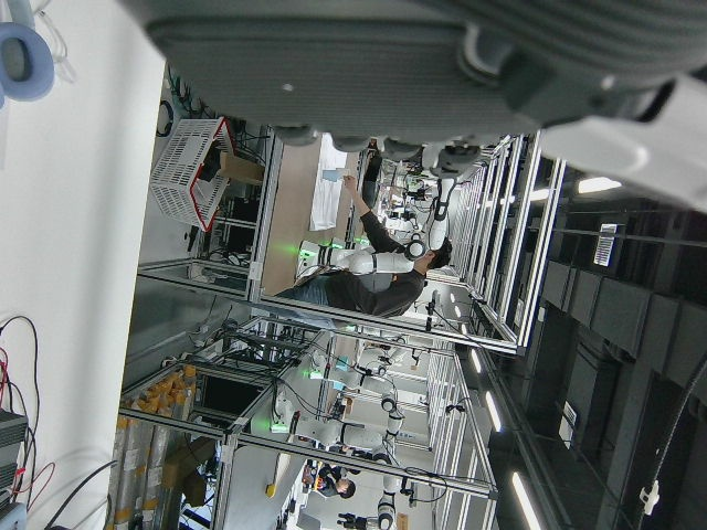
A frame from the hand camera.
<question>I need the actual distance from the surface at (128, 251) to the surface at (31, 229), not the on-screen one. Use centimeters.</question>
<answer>Approx. 19 cm.</answer>
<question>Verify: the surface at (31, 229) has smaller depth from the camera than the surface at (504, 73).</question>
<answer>No.</answer>
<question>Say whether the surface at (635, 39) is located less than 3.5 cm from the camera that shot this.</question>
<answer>No.</answer>
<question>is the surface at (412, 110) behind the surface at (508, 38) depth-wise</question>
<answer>Yes.</answer>
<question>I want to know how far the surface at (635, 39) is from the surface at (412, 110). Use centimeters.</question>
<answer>Approx. 5 cm.</answer>
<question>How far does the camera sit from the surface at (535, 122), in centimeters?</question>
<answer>Approx. 10 cm.</answer>
